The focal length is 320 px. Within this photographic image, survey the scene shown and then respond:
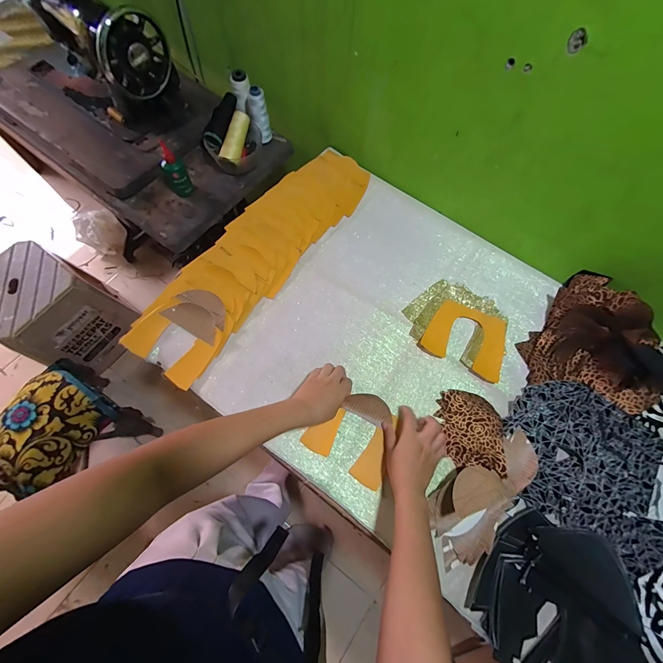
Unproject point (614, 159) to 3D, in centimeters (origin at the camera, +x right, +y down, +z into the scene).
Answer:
(41.3, -25.1, 47.2)

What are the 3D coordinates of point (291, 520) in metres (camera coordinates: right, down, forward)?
(-0.139, 0.659, 1.126)

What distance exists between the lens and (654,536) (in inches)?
18.34

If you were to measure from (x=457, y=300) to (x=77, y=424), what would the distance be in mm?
1060

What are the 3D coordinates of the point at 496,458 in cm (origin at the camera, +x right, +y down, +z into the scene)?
(26.8, 20.7, 52.5)

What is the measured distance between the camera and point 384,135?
67.3 centimetres

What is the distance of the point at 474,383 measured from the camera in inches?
22.87

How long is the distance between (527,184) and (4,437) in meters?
1.373

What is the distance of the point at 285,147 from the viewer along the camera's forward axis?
2.540ft

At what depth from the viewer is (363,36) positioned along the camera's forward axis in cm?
55.5

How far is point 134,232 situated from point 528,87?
153.6cm

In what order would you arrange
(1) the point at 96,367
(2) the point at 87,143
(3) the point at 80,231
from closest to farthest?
(2) the point at 87,143, (1) the point at 96,367, (3) the point at 80,231

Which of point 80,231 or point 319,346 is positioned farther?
point 80,231

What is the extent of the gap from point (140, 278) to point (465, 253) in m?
1.383

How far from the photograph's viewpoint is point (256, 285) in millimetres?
633

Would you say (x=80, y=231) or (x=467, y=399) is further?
(x=80, y=231)

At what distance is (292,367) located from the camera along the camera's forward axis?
1.918 ft

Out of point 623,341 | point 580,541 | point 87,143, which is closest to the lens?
point 580,541

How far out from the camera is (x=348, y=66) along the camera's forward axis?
0.612 m

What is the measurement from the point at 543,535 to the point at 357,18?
0.859 meters

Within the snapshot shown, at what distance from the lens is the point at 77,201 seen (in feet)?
5.336

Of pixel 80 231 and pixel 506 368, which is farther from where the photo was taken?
pixel 80 231

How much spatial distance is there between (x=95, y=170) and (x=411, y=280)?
0.737m
